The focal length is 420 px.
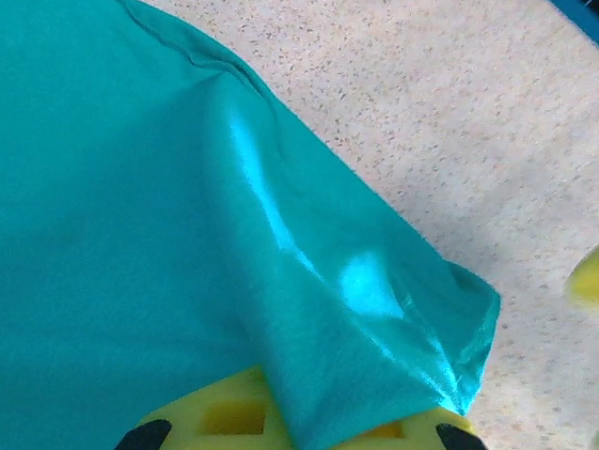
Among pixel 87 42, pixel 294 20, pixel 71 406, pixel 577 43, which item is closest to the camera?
pixel 71 406

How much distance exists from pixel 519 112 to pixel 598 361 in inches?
8.32

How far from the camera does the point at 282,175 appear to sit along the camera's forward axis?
0.262 meters

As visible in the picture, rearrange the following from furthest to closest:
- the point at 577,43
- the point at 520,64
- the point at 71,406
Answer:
the point at 577,43 > the point at 520,64 > the point at 71,406

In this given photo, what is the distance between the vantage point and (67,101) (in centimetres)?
25.5

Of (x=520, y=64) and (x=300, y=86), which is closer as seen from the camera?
(x=300, y=86)

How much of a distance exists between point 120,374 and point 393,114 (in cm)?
26.2

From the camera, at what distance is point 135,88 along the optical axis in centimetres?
27.0

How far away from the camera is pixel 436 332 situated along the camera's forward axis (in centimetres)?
23.9

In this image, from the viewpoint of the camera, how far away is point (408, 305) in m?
0.240

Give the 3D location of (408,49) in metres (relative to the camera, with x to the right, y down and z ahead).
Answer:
(0.096, -0.154, 0.365)

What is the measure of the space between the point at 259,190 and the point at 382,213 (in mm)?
82

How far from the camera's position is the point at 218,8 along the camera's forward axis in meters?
0.330

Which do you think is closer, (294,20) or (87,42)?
(87,42)

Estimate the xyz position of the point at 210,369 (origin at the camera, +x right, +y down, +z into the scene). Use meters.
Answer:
(-0.043, 0.070, 0.200)

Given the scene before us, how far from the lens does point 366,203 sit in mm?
272

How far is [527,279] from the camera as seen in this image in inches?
11.68

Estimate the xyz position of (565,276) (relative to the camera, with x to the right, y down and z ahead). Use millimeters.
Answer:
(197, 38, 306)

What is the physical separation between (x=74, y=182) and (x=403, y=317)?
20.2 cm

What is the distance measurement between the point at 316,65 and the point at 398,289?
0.626 feet

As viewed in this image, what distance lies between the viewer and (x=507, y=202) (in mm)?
322

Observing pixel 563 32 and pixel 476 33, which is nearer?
pixel 476 33

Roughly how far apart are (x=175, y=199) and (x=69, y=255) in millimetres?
63
